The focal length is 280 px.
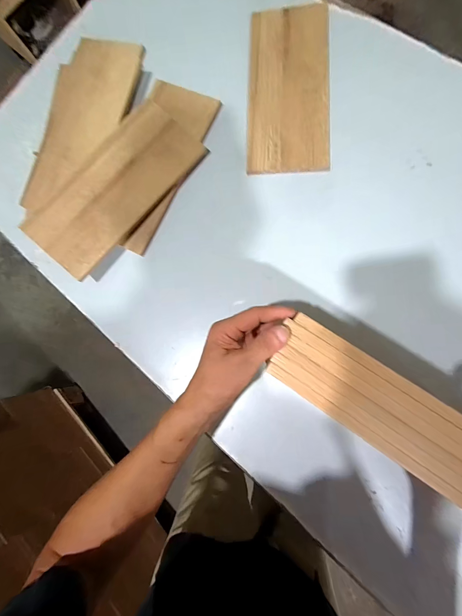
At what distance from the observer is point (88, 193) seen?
45.1 cm

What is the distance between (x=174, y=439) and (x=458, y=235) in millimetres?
472

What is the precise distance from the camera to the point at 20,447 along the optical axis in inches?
34.22

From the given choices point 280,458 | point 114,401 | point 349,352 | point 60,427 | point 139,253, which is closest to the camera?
point 349,352

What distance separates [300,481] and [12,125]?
812 mm

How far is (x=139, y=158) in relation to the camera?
1.514 feet

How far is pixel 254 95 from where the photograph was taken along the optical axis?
47.2 centimetres

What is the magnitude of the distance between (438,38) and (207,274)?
6.598 ft

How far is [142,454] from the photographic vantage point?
0.969 ft

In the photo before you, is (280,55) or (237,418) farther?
(280,55)

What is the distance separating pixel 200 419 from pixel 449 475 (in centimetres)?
24.0

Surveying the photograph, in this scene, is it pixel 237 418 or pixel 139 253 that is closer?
pixel 237 418

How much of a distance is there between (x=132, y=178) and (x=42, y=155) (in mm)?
174

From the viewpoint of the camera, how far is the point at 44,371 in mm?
1472

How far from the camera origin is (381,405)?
274 mm

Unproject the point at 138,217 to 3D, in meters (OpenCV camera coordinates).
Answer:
(-0.153, -0.149, 0.461)

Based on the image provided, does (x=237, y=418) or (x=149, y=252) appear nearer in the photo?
(x=237, y=418)

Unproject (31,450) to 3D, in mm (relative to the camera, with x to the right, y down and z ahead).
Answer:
(-643, 459, 901)

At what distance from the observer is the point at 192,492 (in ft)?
2.01

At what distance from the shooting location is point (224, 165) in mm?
465

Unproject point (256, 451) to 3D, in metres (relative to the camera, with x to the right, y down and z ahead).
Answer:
(0.038, 0.210, 0.409)

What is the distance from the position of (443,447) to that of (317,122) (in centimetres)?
47.3

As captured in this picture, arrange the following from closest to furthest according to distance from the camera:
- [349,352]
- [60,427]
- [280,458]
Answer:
[349,352] < [280,458] < [60,427]
